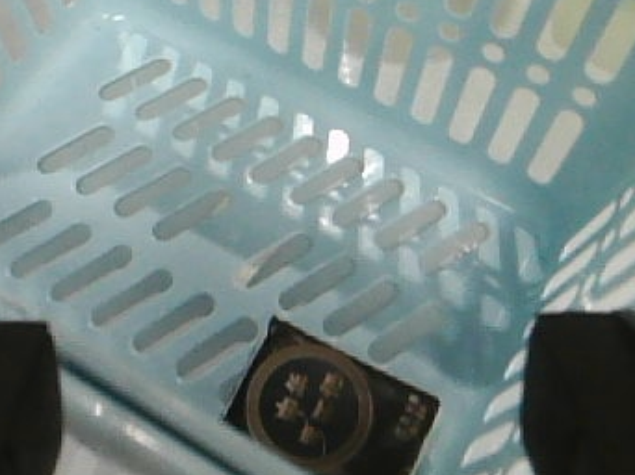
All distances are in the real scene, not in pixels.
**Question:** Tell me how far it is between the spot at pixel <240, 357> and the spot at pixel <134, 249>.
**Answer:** 6.8 centimeters

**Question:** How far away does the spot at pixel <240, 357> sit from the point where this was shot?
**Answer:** 39.0 centimeters

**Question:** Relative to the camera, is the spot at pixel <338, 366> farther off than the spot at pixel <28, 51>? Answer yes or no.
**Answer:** no

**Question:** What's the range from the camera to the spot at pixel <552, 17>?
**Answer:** 32.6 centimeters

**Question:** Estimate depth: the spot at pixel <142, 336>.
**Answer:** 39.2 centimeters

